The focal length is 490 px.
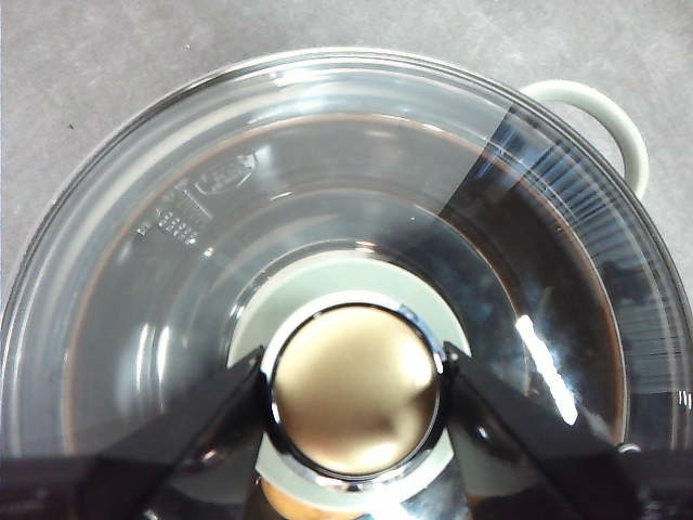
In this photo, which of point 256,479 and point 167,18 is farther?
point 167,18

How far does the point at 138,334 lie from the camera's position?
0.201 m

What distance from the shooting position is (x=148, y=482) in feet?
0.292

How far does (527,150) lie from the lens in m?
0.195

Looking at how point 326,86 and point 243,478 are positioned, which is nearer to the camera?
point 243,478

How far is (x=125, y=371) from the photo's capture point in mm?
196

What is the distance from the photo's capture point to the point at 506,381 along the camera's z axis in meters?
0.114

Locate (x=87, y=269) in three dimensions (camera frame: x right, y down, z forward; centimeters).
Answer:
(-10.0, 0.3, 18.5)

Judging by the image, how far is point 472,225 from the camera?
0.219 metres

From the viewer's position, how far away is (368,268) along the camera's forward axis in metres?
0.160

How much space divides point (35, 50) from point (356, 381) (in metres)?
0.363

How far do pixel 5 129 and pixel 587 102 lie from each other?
0.359 metres

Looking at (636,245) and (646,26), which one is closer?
(636,245)

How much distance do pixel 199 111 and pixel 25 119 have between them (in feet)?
0.746

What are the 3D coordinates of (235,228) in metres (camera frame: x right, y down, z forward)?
(-0.051, -0.014, 0.210)

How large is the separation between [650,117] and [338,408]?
1.098 ft

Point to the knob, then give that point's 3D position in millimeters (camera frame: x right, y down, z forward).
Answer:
(354,391), at (0, 32, 120)

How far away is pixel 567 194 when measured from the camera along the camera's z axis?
193 mm
